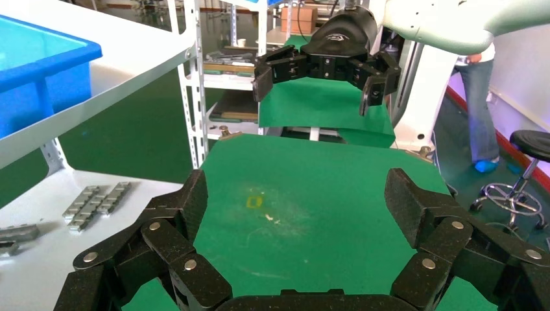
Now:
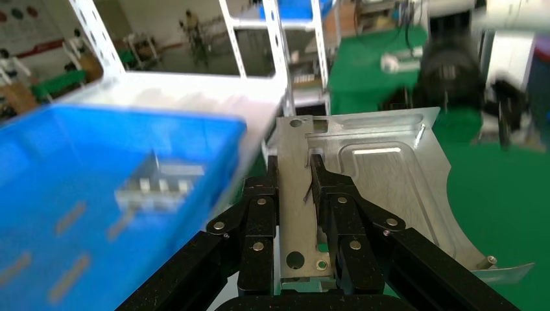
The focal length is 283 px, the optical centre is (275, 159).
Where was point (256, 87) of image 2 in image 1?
[158, 41]
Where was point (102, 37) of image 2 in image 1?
out of view
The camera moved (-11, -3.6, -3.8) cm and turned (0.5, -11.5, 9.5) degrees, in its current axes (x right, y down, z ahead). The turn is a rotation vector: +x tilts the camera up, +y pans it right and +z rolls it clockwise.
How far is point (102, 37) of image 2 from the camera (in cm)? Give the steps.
Match in image 1: out of view, so can't triangulate
Estimated depth: about 77.0 cm
